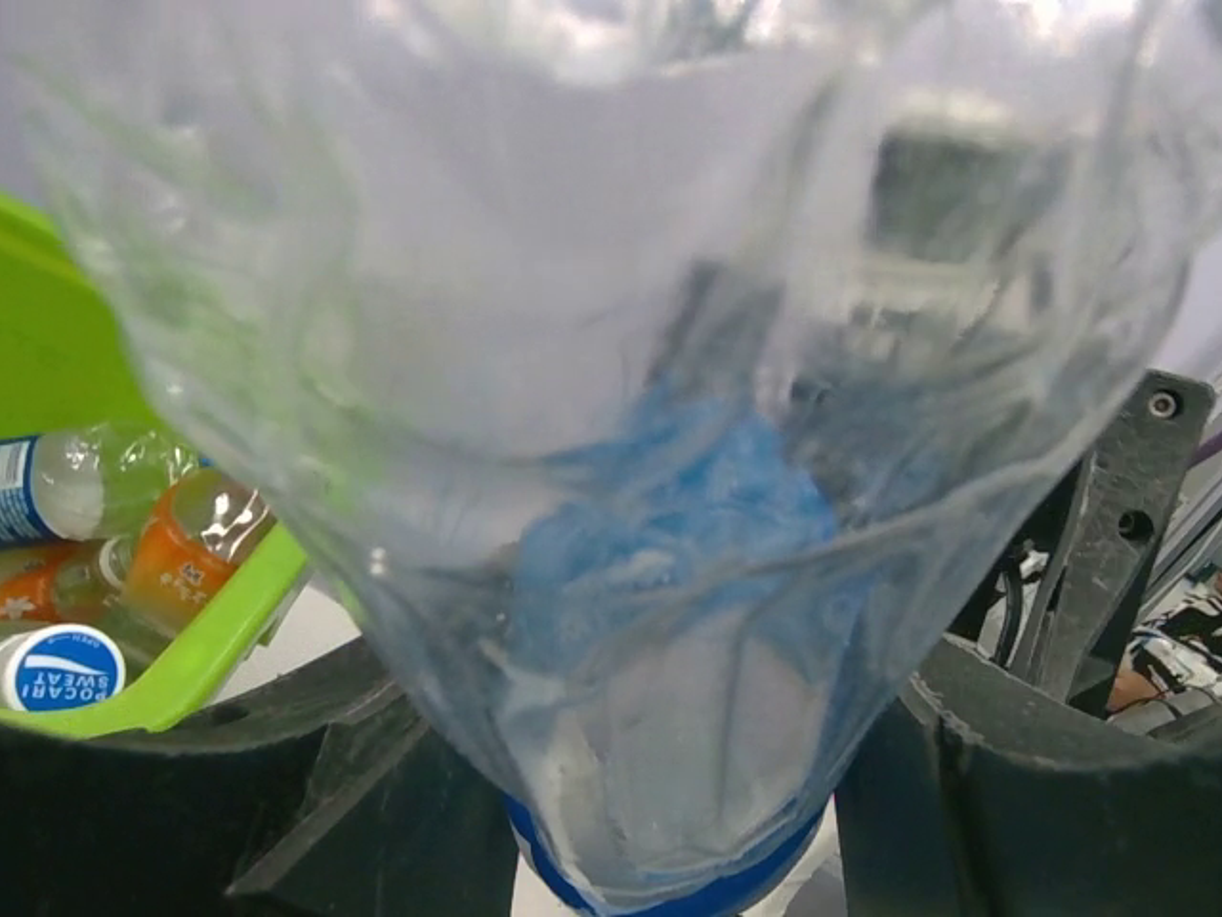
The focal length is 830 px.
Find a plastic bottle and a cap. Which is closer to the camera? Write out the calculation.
Plastic bottle: at (71, 486), depth ≈ 41.6 cm
Cap: at (54, 669), depth ≈ 22.3 cm
Depths: 22.3 < 41.6
Answer: cap
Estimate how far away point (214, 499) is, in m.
0.389
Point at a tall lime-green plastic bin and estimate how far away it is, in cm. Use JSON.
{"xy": [16, 371], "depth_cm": 43.0}
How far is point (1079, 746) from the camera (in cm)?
6.1
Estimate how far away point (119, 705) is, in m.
0.225
